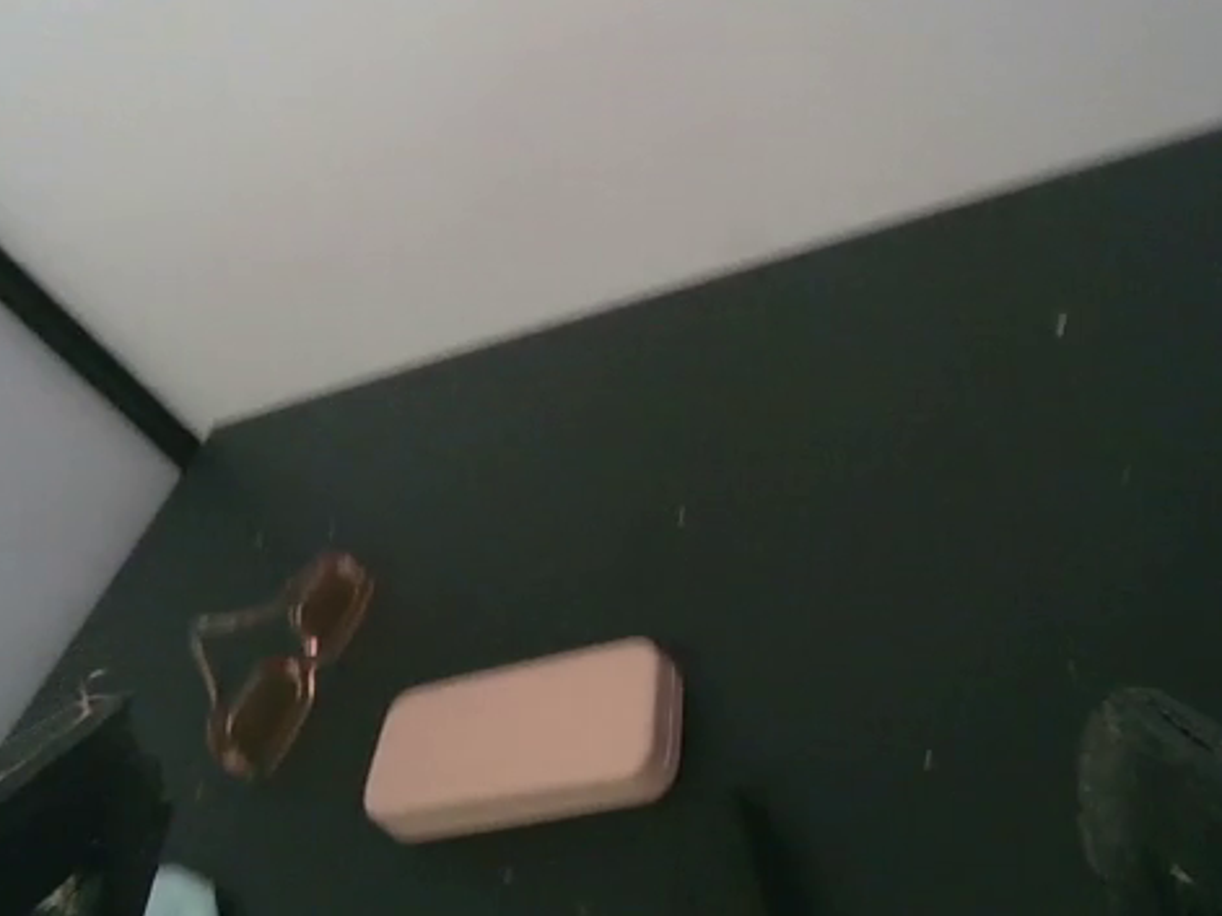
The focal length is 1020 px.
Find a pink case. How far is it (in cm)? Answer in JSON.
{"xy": [559, 735], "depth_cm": 46.8}
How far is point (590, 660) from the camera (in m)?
0.492
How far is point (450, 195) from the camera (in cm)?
76.9
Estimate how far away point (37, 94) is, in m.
0.796
